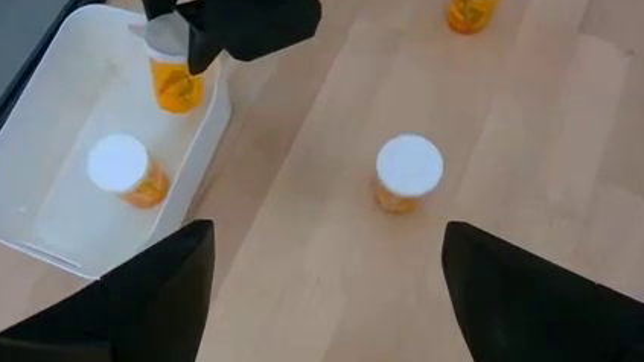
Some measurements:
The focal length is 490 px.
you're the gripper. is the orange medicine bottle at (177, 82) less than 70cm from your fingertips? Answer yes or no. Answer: yes
